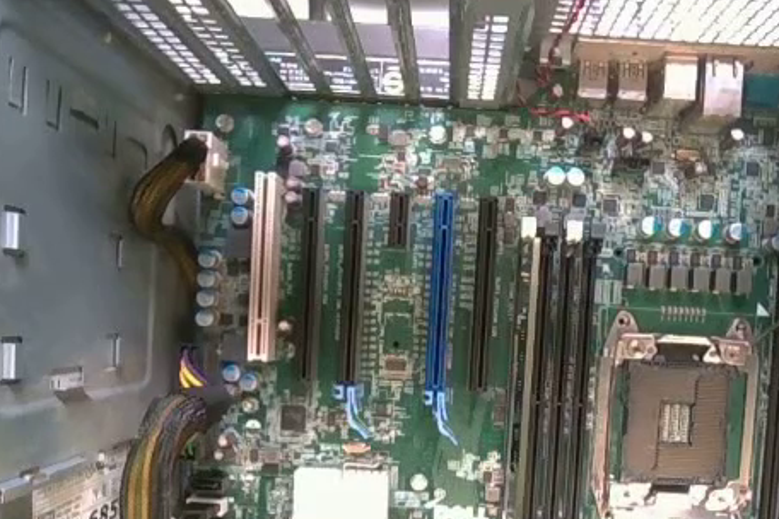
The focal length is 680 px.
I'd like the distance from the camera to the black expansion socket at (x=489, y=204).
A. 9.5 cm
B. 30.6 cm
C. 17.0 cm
B
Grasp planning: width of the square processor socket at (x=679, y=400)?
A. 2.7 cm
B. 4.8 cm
B
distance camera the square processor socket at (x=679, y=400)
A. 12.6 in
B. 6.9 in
A
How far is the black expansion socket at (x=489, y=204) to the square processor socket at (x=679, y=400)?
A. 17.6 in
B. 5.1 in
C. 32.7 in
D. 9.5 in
B
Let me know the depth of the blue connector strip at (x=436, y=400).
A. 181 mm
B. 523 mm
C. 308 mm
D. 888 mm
C
